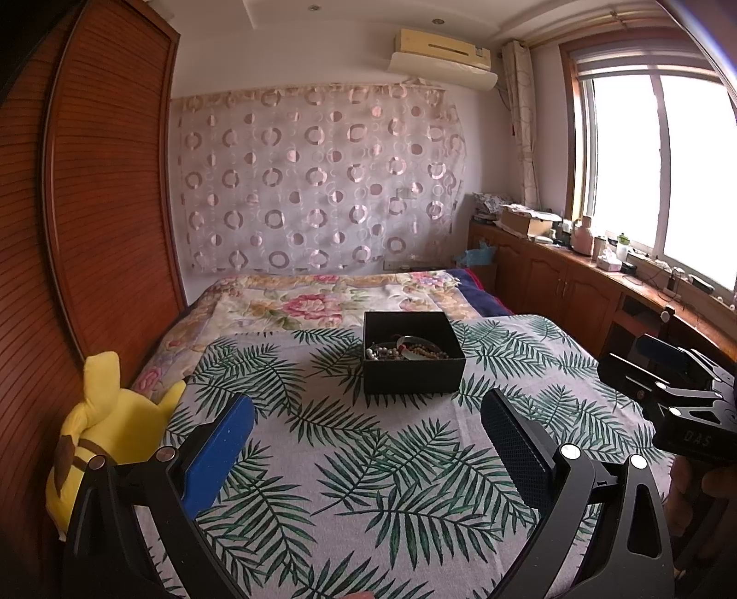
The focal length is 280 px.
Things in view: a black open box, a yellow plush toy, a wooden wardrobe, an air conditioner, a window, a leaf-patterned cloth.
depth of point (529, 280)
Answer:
approximately 1.61 meters
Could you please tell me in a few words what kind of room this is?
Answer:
A bedroom
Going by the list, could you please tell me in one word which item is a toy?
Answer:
Plush
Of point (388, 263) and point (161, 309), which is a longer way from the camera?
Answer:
point (388, 263)
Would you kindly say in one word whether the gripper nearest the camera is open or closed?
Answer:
Open
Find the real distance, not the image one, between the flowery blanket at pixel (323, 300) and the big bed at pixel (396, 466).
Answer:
approximately 1.09 meters
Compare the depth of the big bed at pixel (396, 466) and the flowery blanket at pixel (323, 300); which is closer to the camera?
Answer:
the big bed
